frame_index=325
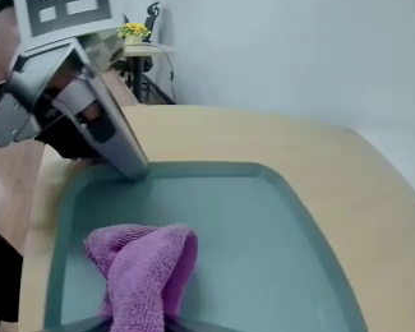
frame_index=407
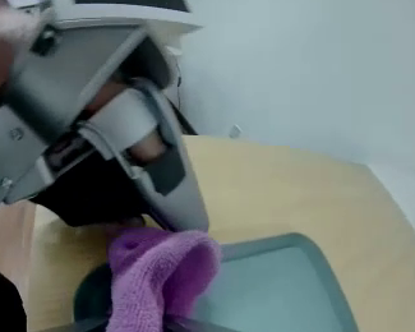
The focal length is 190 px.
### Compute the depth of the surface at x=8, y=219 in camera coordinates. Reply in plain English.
27.9 inches, roughly.

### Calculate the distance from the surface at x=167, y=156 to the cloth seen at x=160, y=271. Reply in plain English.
Roughly 2.5 inches.

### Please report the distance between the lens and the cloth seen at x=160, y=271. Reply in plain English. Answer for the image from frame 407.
I'd estimate 2.8 inches.

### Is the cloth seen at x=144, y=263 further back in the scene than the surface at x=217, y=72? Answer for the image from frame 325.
No

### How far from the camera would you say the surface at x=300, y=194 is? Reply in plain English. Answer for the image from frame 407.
Around 10.8 inches.

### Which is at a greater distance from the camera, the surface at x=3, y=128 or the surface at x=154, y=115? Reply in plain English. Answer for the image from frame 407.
The surface at x=154, y=115 is deeper.

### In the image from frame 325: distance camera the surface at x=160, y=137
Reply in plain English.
10.5 inches or so.

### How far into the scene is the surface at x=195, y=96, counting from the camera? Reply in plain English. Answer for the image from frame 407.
69.1 inches.

